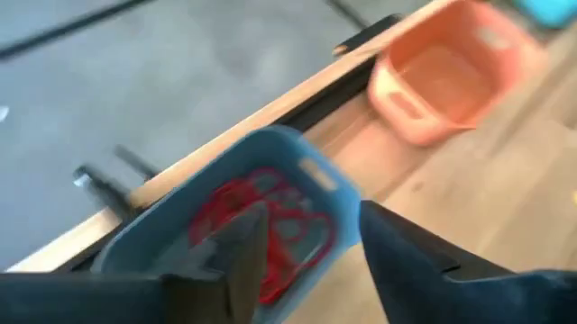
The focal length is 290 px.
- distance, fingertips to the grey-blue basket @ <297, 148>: 10.6 cm
